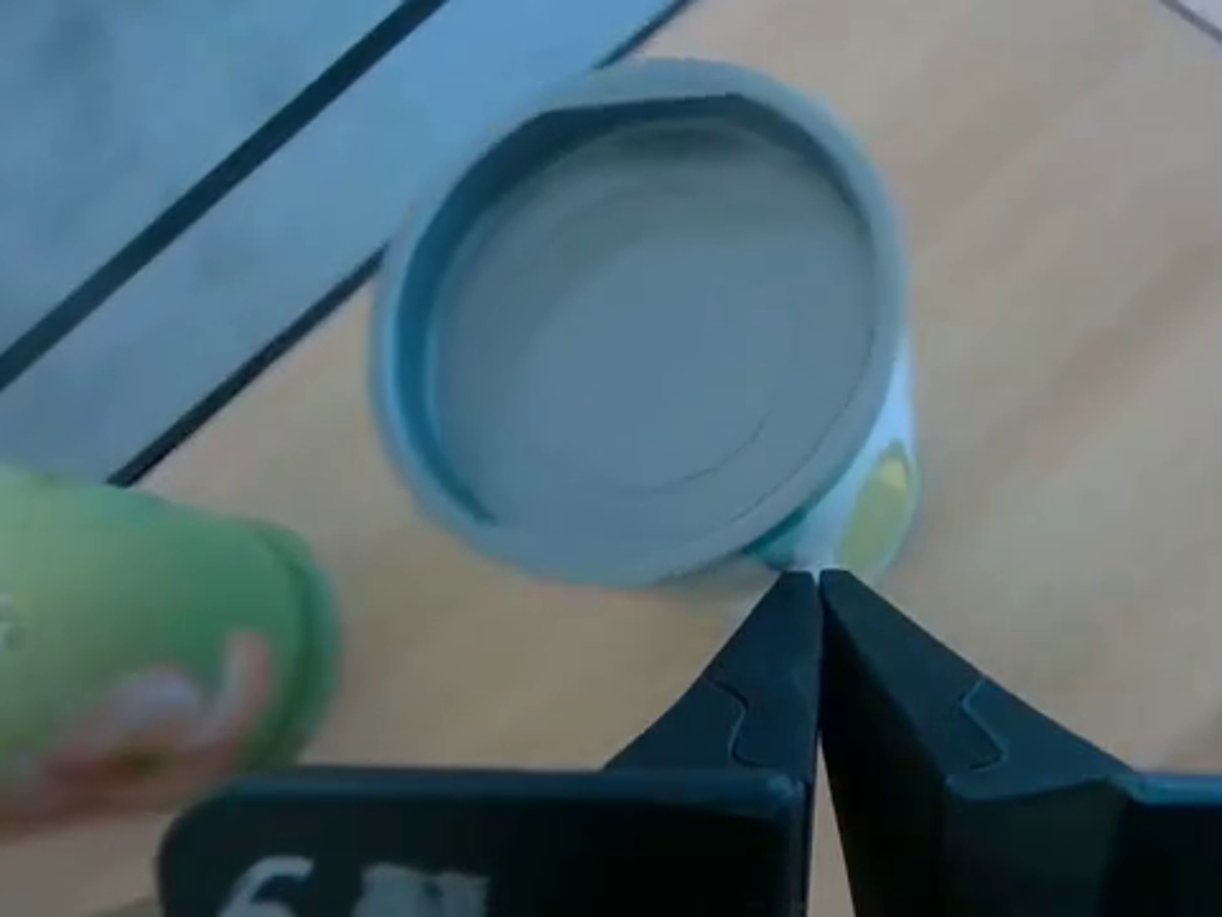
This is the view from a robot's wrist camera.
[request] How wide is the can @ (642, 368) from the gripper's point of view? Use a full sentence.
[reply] The real width of the can @ (642, 368) is roughly 72 mm.
